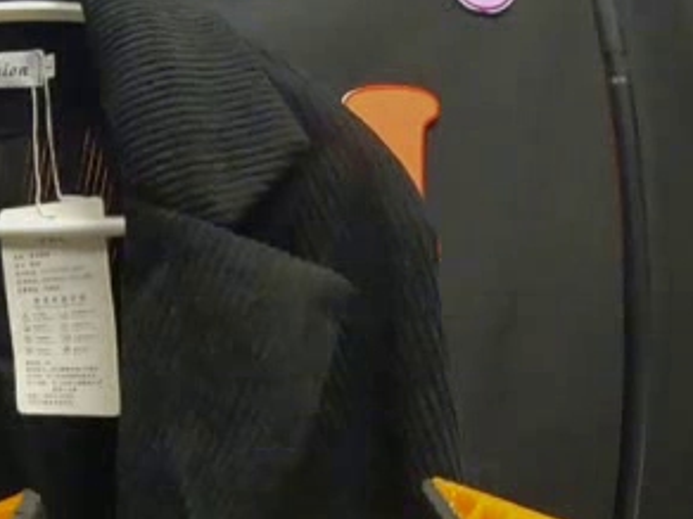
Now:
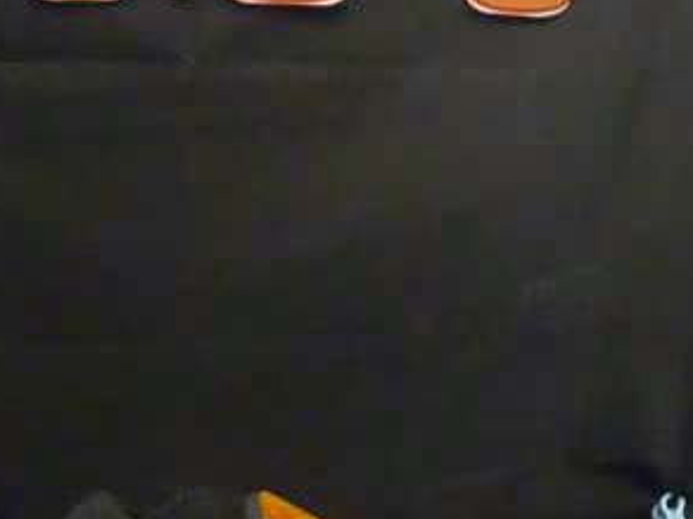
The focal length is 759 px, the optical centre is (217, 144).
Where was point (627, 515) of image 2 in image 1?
out of view
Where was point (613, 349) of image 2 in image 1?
out of view
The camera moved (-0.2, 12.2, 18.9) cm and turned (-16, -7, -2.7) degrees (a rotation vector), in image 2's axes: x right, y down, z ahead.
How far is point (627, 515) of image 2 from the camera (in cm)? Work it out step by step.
Match in image 1: out of view, so can't triangulate
Depth by eye ≈ 128.0 cm
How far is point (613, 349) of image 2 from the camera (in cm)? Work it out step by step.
Match in image 1: out of view, so can't triangulate
Depth by eye ≈ 116.5 cm
